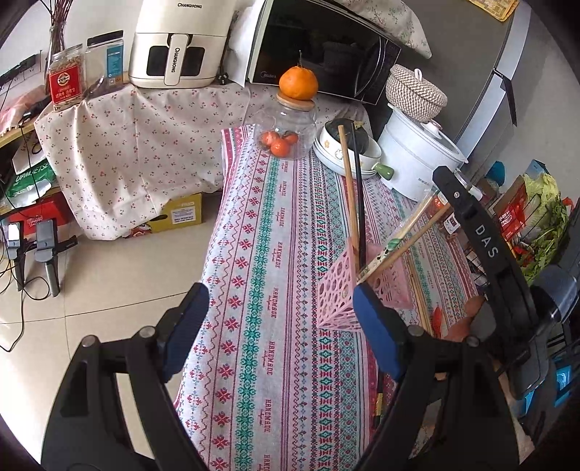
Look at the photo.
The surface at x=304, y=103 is 12.3 centimetres above the work surface.
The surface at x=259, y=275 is 0.0 centimetres above the work surface.
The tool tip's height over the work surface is 13.4 centimetres.
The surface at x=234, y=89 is 8.7 centimetres above the work surface.
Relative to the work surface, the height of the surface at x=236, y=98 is 6.5 centimetres.
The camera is 25.3 centimetres above the work surface.
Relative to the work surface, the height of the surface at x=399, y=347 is 18.9 centimetres.
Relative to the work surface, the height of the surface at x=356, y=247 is 9.4 centimetres.
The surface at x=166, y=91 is 8.7 centimetres above the work surface.
